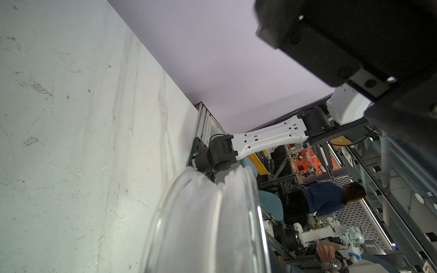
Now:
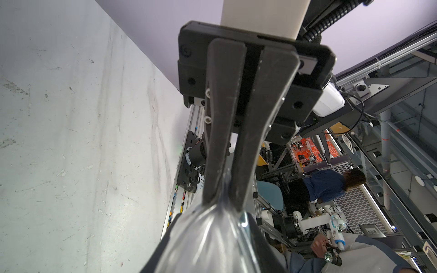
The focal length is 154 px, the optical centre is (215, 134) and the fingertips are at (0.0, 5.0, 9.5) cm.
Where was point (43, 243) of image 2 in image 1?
[59, 241]
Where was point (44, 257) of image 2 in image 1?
[59, 256]
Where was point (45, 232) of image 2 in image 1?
[61, 230]
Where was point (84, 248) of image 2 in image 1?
[96, 249]
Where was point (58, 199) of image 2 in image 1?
[74, 198]
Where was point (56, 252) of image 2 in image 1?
[70, 251]
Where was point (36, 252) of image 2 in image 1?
[52, 250]
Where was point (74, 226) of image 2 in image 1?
[87, 226]
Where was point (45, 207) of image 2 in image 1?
[62, 205]
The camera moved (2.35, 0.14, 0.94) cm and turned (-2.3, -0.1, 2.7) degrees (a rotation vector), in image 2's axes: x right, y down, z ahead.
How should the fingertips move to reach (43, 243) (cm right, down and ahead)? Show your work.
In image 1: (59, 241)
Lens distortion: small
With the camera's turn undone = (59, 241) rotated by (2.3, 0.1, -2.7) degrees = (69, 239)
Shift in x = 69 - 43 = 26 px
Pixels from centre = 69 - 215 = -146 px
Depth = (focal length × move right - pixels from centre × move ahead) / shift = (154 × 2.35 - (-146) × 0.94) / 26 = (361.9 - (-137.24)) / 26 = 499.14 / 26 = 19.2 cm
Right of the camera ≈ -21.5 cm
Down from the camera ≈ 12.8 cm
From the fingertips = (right, down, depth) - fingertips = (-21.5, 12.8, 19.2) - (0.0, 5.0, 9.5) = (-21.5, 7.8, 9.7) cm
Between the fingers? no
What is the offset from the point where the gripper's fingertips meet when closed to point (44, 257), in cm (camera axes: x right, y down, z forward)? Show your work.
In image 1: (59, 256)
Lens distortion: small
With the camera's turn undone = (59, 256) rotated by (2.3, 0.1, -2.7) degrees = (70, 253)
Shift in x = 70 - 44 = 26 px
Pixels from centre = 70 - 215 = -145 px
Depth = (focal length × move right - pixels from centre × move ahead) / shift = (154 × 2.35 - (-145) × 0.94) / 26 = (361.9 - (-136.3)) / 26 = 498.2 / 26 = 19.2 cm
Right of the camera ≈ -21.3 cm
Down from the camera ≈ 14.5 cm
From the fingertips = (right, down, depth) - fingertips = (-21.3, 14.5, 19.2) - (0.0, 5.0, 9.5) = (-21.3, 9.5, 9.7) cm
Between the fingers? no
